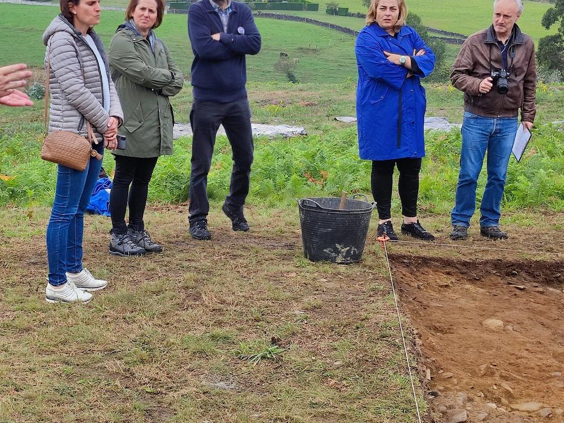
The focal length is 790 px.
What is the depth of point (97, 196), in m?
8.102
